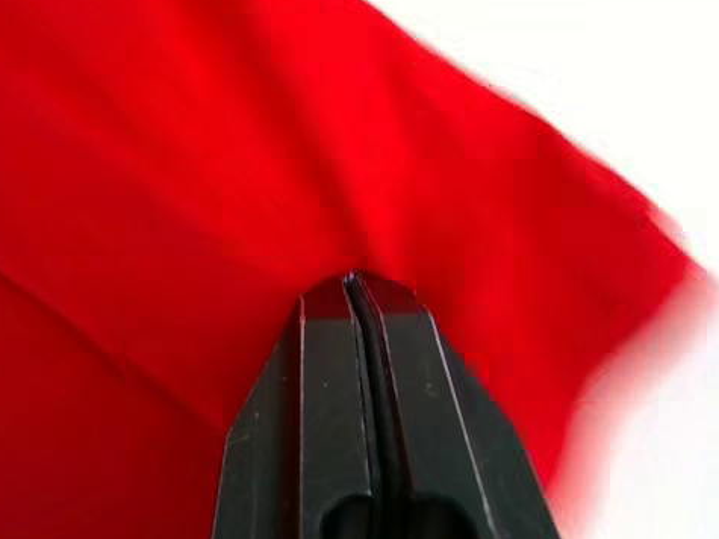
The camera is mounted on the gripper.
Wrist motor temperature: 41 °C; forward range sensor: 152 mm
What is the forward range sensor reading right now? 152 mm
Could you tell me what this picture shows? A dark gripper points at a piece of bright red cloth with soft folds, lying against a white background.
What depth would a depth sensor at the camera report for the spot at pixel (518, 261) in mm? ~102 mm
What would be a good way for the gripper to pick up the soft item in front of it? Pinch a fold and lift gently
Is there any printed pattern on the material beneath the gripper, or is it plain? Plain, with a few soft creases
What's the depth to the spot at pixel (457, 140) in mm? ~104 mm
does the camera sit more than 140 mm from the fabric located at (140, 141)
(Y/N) N
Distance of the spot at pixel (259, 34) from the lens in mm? ~99 mm
